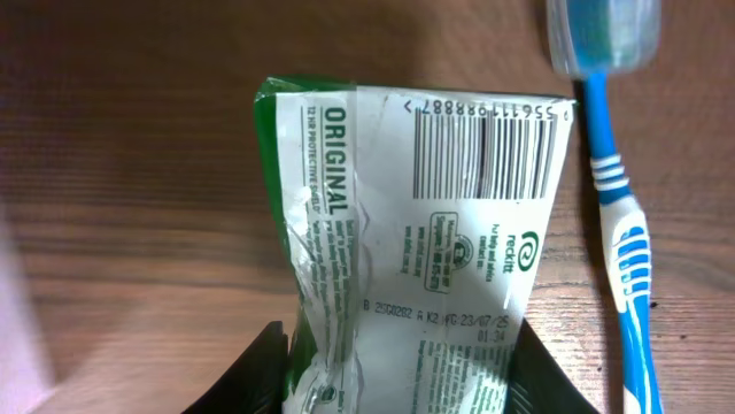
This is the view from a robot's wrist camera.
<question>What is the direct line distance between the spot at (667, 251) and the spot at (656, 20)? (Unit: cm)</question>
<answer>7.4 centimeters.</answer>
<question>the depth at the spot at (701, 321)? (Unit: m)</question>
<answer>0.131 meters.</answer>
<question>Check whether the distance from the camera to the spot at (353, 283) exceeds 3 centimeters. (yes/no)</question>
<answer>Yes.</answer>
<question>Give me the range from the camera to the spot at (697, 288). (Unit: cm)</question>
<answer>12.8 centimeters.</answer>
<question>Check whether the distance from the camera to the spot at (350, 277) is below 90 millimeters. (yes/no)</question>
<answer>Yes.</answer>
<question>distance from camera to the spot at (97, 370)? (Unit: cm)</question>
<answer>13.8 centimeters.</answer>
